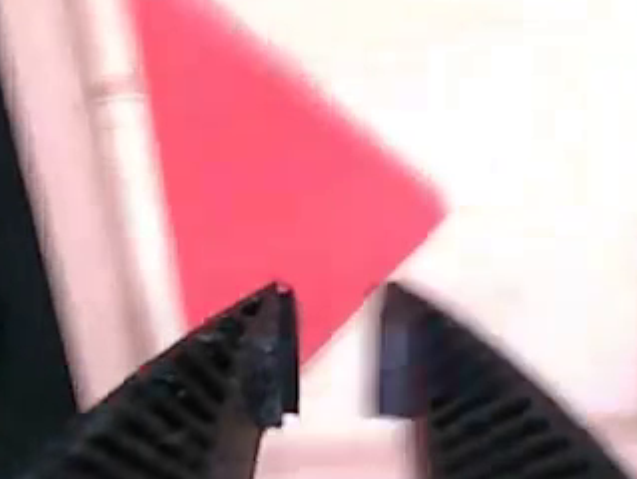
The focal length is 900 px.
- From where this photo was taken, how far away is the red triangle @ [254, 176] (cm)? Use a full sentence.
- In camera coordinates, the red triangle @ [254, 176] has a depth of 16 cm.
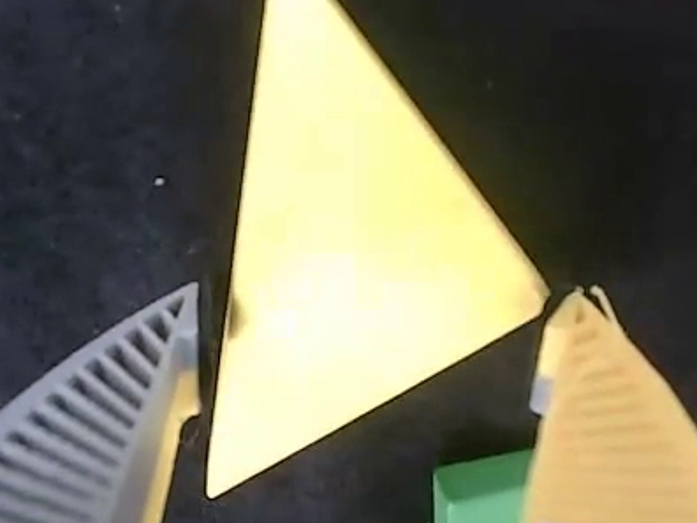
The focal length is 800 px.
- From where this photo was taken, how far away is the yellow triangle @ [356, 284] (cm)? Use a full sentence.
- In camera coordinates, the yellow triangle @ [356, 284] has a depth of 11 cm.
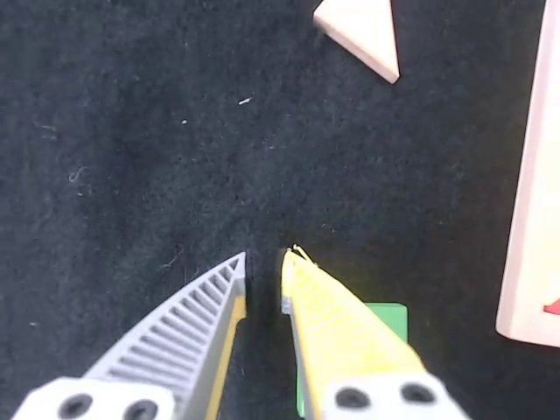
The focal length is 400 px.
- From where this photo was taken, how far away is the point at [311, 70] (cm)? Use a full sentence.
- In camera coordinates, the point at [311, 70] has a depth of 13 cm.
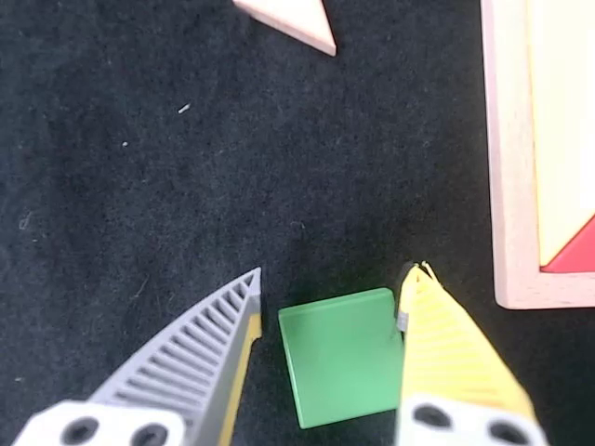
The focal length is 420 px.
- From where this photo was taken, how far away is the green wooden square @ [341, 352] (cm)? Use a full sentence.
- In camera coordinates, the green wooden square @ [341, 352] has a depth of 12 cm.
